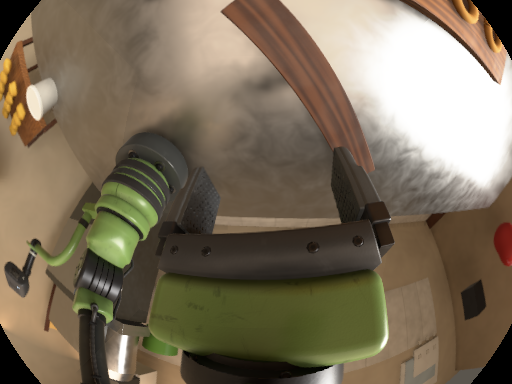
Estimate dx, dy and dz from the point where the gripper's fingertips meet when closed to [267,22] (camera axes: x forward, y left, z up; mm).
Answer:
(-4, -2, 176)

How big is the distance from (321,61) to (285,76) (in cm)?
5.0

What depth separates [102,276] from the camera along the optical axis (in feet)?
0.530

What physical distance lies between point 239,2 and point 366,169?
0.320 meters

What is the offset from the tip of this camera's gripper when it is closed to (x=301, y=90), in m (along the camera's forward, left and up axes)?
(0.058, -0.047, 0.116)

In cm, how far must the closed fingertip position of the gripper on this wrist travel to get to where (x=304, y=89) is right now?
13.9

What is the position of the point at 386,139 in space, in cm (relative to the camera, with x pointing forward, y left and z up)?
(26.8, -26.2, 10.5)

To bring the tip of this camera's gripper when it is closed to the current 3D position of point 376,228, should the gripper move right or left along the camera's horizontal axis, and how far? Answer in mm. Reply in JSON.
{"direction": "right", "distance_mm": 43}

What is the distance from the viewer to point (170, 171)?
31.2 cm

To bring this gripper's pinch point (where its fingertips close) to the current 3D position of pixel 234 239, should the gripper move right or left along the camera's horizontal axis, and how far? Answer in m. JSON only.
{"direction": "left", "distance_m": 0.019}

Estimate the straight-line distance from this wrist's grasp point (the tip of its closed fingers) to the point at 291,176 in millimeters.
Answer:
245

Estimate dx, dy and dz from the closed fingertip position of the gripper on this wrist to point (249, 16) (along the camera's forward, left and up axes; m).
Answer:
(-0.009, 0.018, 0.182)

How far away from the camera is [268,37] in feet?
0.463

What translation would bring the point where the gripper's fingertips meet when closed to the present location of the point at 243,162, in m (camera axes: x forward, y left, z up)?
(0.216, 0.036, 0.047)

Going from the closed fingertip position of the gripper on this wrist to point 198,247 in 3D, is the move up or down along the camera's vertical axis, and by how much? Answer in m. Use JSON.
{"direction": "down", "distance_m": 0.037}

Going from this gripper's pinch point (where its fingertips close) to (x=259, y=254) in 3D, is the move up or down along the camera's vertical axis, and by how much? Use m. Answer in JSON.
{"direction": "down", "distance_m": 0.036}

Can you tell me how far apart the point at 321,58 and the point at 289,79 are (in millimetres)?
50

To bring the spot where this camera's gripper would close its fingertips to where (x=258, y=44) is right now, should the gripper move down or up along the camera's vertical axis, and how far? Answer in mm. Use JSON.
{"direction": "up", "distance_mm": 157}

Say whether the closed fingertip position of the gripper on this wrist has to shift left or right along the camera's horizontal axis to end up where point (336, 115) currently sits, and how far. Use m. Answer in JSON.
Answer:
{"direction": "right", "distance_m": 0.101}

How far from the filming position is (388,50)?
0.147 m
